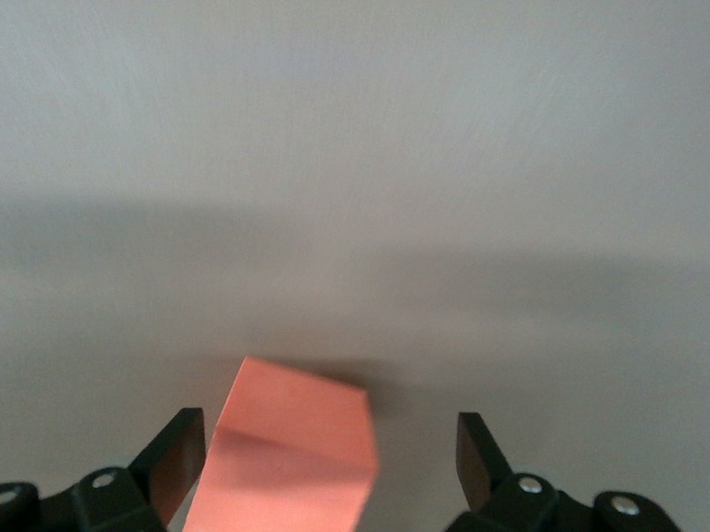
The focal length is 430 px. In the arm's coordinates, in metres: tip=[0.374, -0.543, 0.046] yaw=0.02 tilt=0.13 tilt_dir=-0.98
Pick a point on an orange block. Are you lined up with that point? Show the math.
Orange block: at (292, 460)
Going straight down, the gripper lands at: (331, 408)
Gap right in the image ≈ -0.015 m
Gap up in the image ≈ -0.006 m
Image right, in the arm's axes = (cos(yaw), sin(yaw)) = (cos(0.02), sin(0.02)) = (1.000, 0.020)
Image up, in the arm's axes = (-sin(yaw), cos(yaw)) = (-0.020, 1.000)
Move = gap right * image right + gap up * image up = -0.015 * (1.000, 0.020) + (-0.006) * (-0.020, 1.000) = (-0.015, -0.006) m
New position = tip + move = (0.374, -0.543) + (-0.015, -0.006) = (0.359, -0.549) m
Length of the move = sqrt((-0.015)^2 + (-0.006)^2) = 0.016 m
Lined up (within 0.02 m)? 0.016 < 0.02, so yes
